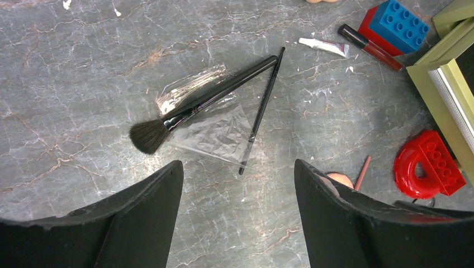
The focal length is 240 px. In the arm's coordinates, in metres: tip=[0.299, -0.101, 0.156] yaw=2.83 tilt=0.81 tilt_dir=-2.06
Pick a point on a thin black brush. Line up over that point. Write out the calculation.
Thin black brush: at (265, 99)
Where the gripper would land: (215, 140)
Offset right in the image: about 0.061 m
Offset up in the image: about 0.049 m
Image right, in the arm's axes = (cos(yaw), sin(yaw)) = (cos(2.83), sin(2.83)) = (-0.952, 0.307)
Image up, in the arm's axes = (-sin(yaw), cos(yaw)) = (-0.307, -0.952)
Move = offset right * image right + offset up * image up = 0.061 * (-0.952, 0.307) + 0.049 * (-0.307, -0.952) = (-0.073, -0.028) m
Goal = tip + move = (0.299, -0.101) + (-0.073, -0.028) = (0.226, -0.129) m
Distance to move = sqrt((-0.073)^2 + (-0.028)^2) = 0.078 m
Lined up before the move (within 0.02 m)? 0.078 >= 0.02, so no
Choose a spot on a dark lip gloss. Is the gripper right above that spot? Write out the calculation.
Dark lip gloss: at (349, 33)
Where the gripper would land: (215, 140)
Offset right in the image: about 0.165 m
Offset up in the image: about 0.130 m
Image right, in the arm's axes = (cos(yaw), sin(yaw)) = (cos(2.83), sin(2.83)) = (-0.952, 0.307)
Image up, in the arm's axes = (-sin(yaw), cos(yaw)) = (-0.307, -0.952)
Move = offset right * image right + offset up * image up = 0.165 * (-0.952, 0.307) + 0.130 * (-0.307, -0.952) = (-0.197, -0.073) m
Goal = tip + move = (0.299, -0.101) + (-0.197, -0.073) = (0.102, -0.174) m
Distance to move = sqrt((-0.197)^2 + (-0.073)^2) = 0.210 m
Lined up (within 0.02 m)? 0.210 >= 0.02, so no
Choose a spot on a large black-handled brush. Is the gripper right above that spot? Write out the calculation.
Large black-handled brush: at (150, 132)
Where the gripper would land: (215, 140)
Offset right in the image: about -0.072 m
Offset up in the image: about 0.011 m
Image right, in the arm's axes = (cos(yaw), sin(yaw)) = (cos(2.83), sin(2.83)) = (-0.952, 0.307)
Image up, in the arm's axes = (-sin(yaw), cos(yaw)) = (-0.307, -0.952)
Move = offset right * image right + offset up * image up = -0.072 * (-0.952, 0.307) + 0.011 * (-0.307, -0.952) = (0.065, -0.033) m
Goal = tip + move = (0.299, -0.101) + (0.065, -0.033) = (0.364, -0.134) m
Distance to move = sqrt(0.065^2 + (-0.033)^2) = 0.073 m
Lined up (within 0.02 m)? 0.073 >= 0.02, so no
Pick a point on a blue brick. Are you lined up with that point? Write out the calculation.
Blue brick: at (396, 24)
Where the gripper would land: (215, 140)
Offset right in the image: about 0.206 m
Offset up in the image: about 0.135 m
Image right, in the arm's axes = (cos(yaw), sin(yaw)) = (cos(2.83), sin(2.83)) = (-0.952, 0.307)
Image up, in the arm's axes = (-sin(yaw), cos(yaw)) = (-0.307, -0.952)
Move = offset right * image right + offset up * image up = 0.206 * (-0.952, 0.307) + 0.135 * (-0.307, -0.952) = (-0.238, -0.065) m
Goal = tip + move = (0.299, -0.101) + (-0.238, -0.065) = (0.061, -0.166) m
Distance to move = sqrt((-0.238)^2 + (-0.065)^2) = 0.247 m
Lined up (within 0.02 m)? 0.247 >= 0.02, so no
